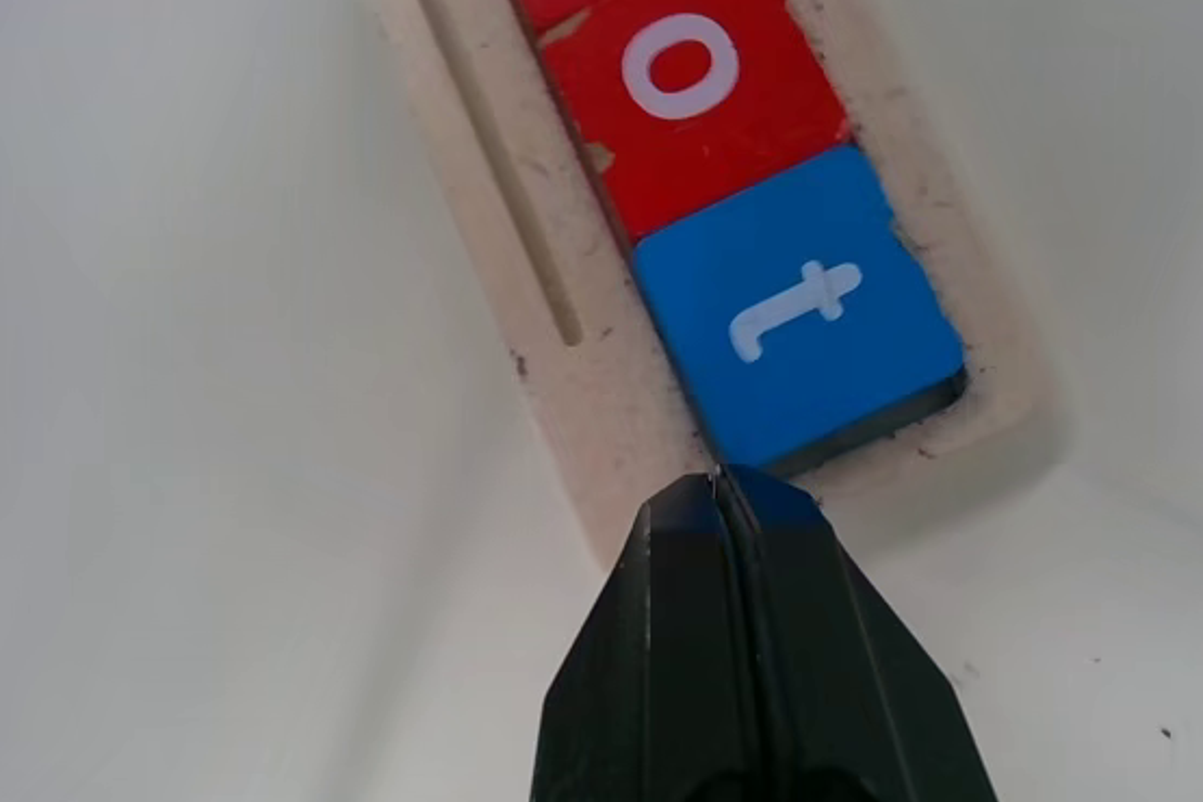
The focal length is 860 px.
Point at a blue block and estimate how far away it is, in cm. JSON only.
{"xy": [803, 326], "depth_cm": 10.3}
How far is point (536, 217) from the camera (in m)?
0.112
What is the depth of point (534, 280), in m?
0.111
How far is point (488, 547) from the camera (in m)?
0.125
